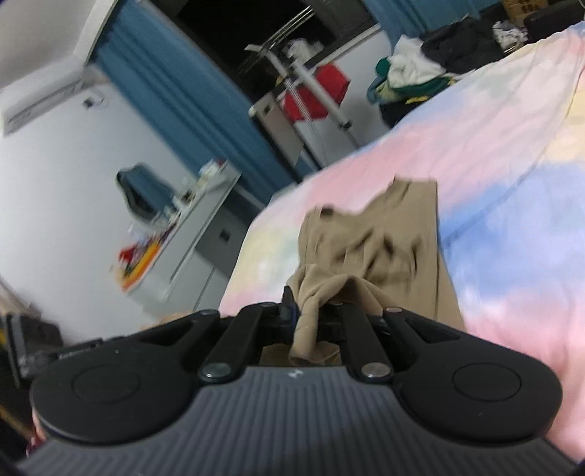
The picture puts point <89, 161> at a depth of 5.0 feet.
From the lens, point <289, 173> is about 4.2 feet away.
Weighing point <273, 164> against point <242, 300> for camera distance, the nearer is point <242, 300>.
Straight-line distance, point <125, 102> to point <289, 173>: 6.2 feet.
Point <414, 170> sits 1.7 feet from the camera.
Taking depth into account, point <242, 300> and point <89, 161> are 5.9 feet apart.
From where the picture was taken, point <160, 203> is about 6.3 feet away.
